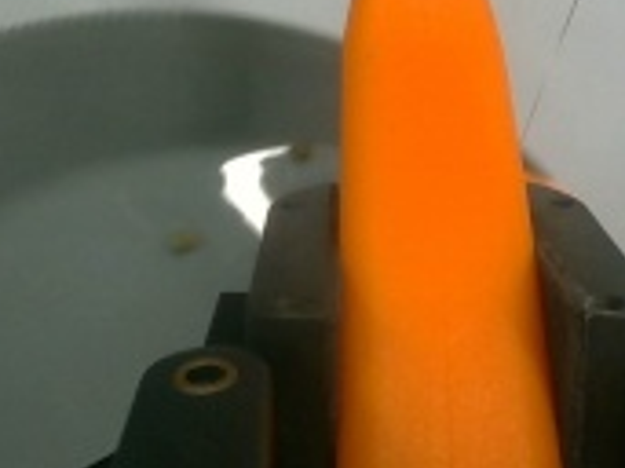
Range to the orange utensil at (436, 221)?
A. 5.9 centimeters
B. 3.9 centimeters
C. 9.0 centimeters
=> C. 9.0 centimeters
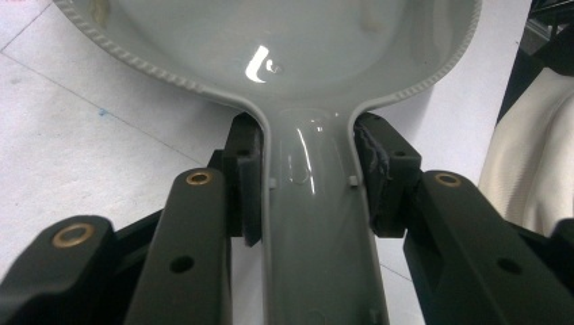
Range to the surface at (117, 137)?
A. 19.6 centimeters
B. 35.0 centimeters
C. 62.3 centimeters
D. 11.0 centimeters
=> D. 11.0 centimeters
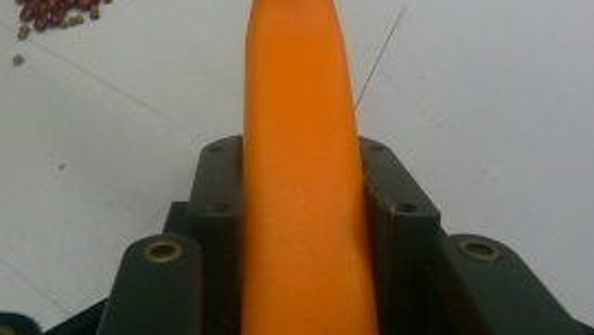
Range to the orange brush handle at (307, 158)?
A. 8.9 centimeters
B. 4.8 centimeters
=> A. 8.9 centimeters
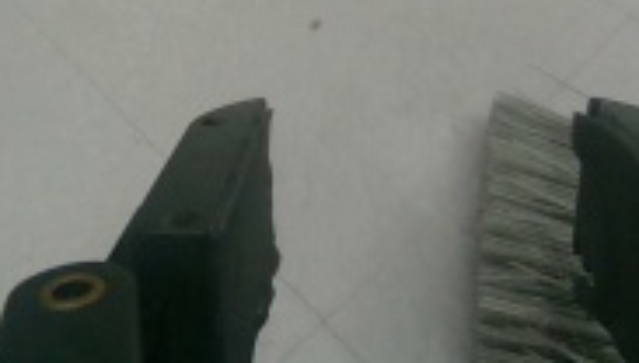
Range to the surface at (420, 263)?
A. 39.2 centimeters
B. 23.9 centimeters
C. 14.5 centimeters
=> C. 14.5 centimeters
